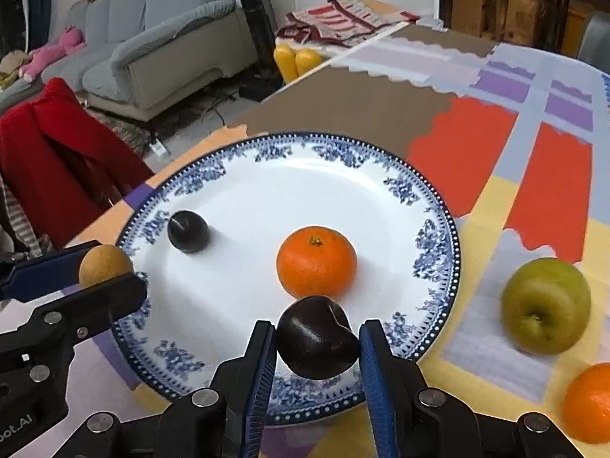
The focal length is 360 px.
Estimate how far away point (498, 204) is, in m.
0.228
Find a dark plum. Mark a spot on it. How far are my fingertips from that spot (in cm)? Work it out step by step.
Where the fingertips would meet: pixel (320, 334), depth: about 12.9 cm
Dark plum: pixel (187, 230), depth: about 20.9 cm
Ahead = object depth - fingertip depth = 20.9 - 12.9 = 8.0 cm
Right of the fingertips: about -8.1 cm
Down from the fingertips: about -3.9 cm
Distance = sqrt(ahead^2 + right^2 + down^2) = sqrt(8.0^2 + (-8.1)^2 + (-3.9)^2) = 12.0 cm
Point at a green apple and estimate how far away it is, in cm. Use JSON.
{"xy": [545, 304], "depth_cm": 13.4}
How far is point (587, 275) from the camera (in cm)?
18.0
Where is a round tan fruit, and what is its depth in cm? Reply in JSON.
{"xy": [103, 263], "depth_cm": 13.6}
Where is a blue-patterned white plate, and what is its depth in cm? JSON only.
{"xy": [265, 183], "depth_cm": 25.7}
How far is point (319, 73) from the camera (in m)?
0.395
